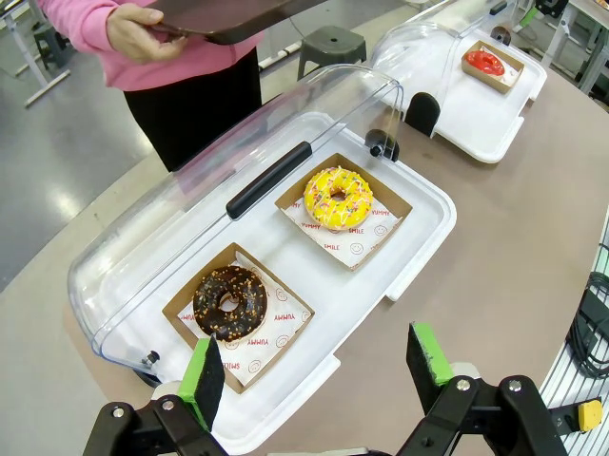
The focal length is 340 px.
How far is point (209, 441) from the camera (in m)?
0.08
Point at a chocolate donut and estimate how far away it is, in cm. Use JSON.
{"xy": [231, 325], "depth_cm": 38.4}
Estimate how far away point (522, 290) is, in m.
0.43
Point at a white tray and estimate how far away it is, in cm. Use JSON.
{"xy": [341, 294], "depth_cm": 43.1}
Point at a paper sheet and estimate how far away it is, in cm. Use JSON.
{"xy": [245, 355], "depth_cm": 39.6}
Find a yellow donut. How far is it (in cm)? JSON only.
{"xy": [335, 214], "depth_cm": 45.0}
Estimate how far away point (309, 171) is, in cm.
51.4
